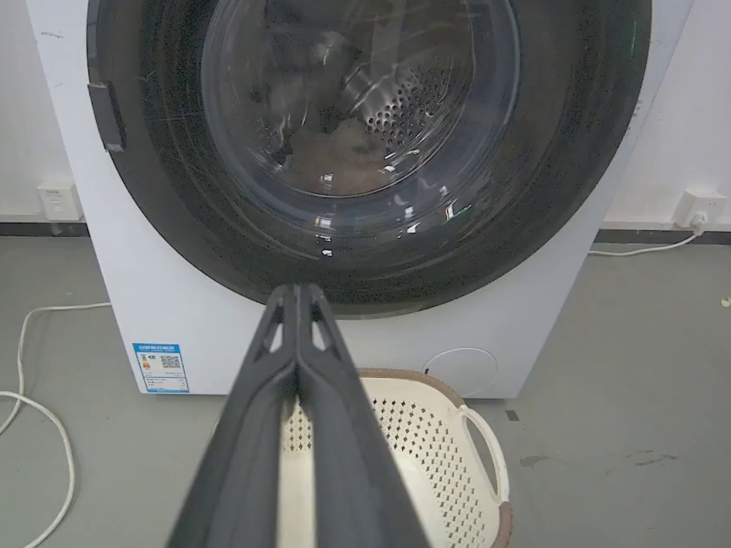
Give me the difference in range between pixel 153,347 and pixel 324,12, the first being farther. [millimetres]
about 179 millimetres
Distance of pixel 522,362 from the lens? [millimetres]
about 657 millimetres
is pixel 492,57 further away than 300 millimetres from cam
yes
Which of these is closer to the viewer: pixel 726,461 or pixel 644,197?
pixel 726,461
depth from camera for pixel 562,385
[millimetres]
about 789 millimetres
